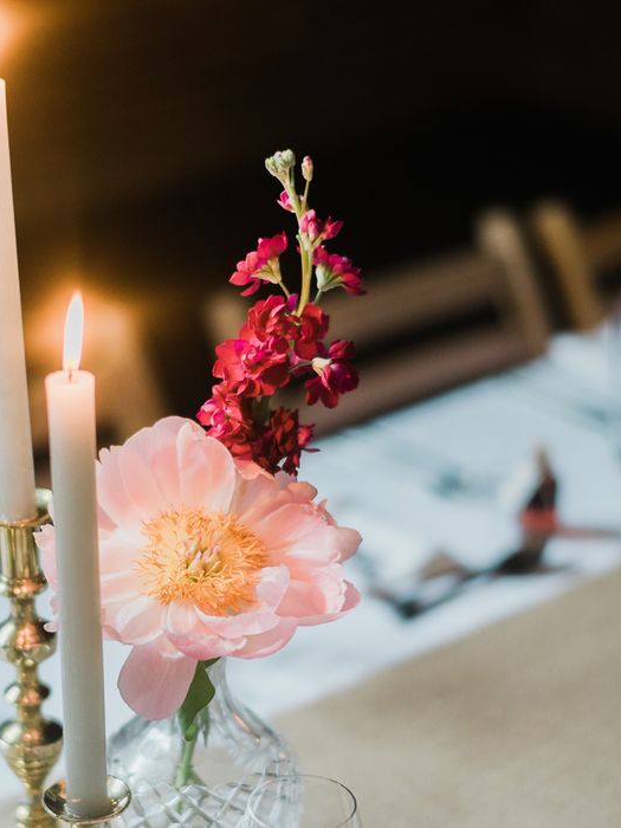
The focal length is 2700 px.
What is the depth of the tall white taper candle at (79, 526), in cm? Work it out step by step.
Edge pixels: (70, 302), (89, 823)
Physical span ≈ 23.9 cm
Span in pixels = √((89 - 70)² + (823 - 302)²) = 521 px
Distance = focal length × physical span / span in pixels = 2700 × 23.9 / 521 = 123.9 cm
